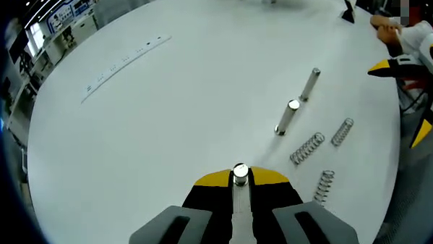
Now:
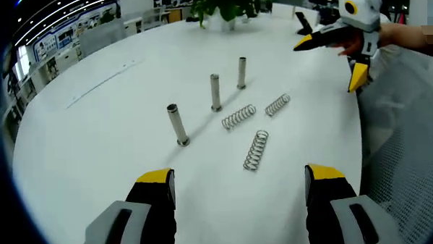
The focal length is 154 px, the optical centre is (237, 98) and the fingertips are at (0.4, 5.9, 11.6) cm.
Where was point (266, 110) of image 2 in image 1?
[333, 139]
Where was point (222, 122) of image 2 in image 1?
[290, 154]
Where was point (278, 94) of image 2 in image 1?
[342, 116]
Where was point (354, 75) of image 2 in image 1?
[420, 132]
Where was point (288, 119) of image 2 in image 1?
[350, 152]
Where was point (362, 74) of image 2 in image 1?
[426, 133]
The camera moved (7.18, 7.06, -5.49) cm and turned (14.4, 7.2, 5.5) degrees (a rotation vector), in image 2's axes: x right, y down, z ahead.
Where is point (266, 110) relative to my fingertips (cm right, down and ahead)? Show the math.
Match in image 1: (333, 139)
Lens distortion: too large to triangulate
Depth by eye ~ 22.6 cm
Right of the camera = (x - centre x) * depth / focal length = (266 - 237) * 22.6 / 154 = 4.3 cm
Down from the camera = (y - centre y) * depth / focal length = (110 - 98) * 22.6 / 154 = 1.8 cm
Offset = (right, down, depth) - fingertips = (4.3, 1.8, 22.6) - (0.4, 5.9, 11.6) = (3.9, -4.1, 11.0) cm
If I closed now, would that point be between the fingertips? no
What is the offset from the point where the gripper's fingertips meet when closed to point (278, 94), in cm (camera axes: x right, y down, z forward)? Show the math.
Match in image 1: (342, 116)
Lens distortion: significant, but it mostly cancels in the depth
Without the rotation = (342, 116) rotated by (-14.4, -7.2, -5.5) degrees = (323, 145)
Disparity in y = 145 - 94 = 51 px
Pixels from centre = 145 - 98 = 47 px
Depth = (focal length * move down - pixels from centre * move ahead) / disparity = (154 * 7.06 - 47 * (-5.49)) / 51 = (1087.24 - (-258.03)) / 51 = 1345.27 / 51 = 26.4 cm
Right of the camera ~ 7.2 cm
Down from the camera ~ -0.8 cm
Offset = (right, down, depth) - fingertips = (7.2, -0.8, 26.4) - (0.4, 5.9, 11.6) = (6.8, -6.7, 14.8) cm
If I closed now, would that point be between the fingertips? no
